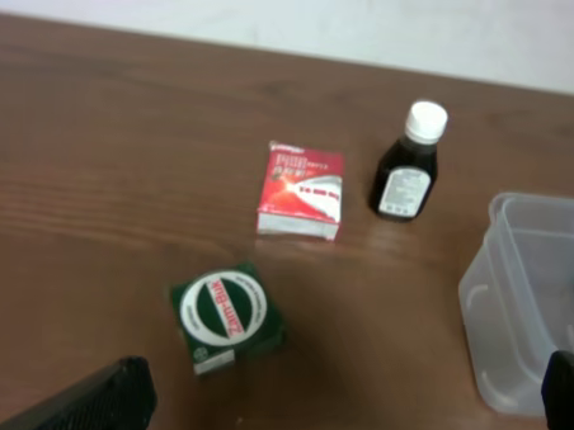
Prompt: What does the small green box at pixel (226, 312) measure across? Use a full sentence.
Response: Width-wise, the small green box at pixel (226, 312) comes in at 60 mm.

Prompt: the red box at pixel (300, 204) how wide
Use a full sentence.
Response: To fit around the red box at pixel (300, 204), the fingers should spread 67 mm.

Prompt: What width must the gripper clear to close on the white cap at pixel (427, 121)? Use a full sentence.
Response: Edge to edge, the white cap at pixel (427, 121) spans 30 mm.

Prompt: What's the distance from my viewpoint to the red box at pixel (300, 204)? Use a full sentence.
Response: Relative to the camera, the red box at pixel (300, 204) sits at a depth of 346 mm.

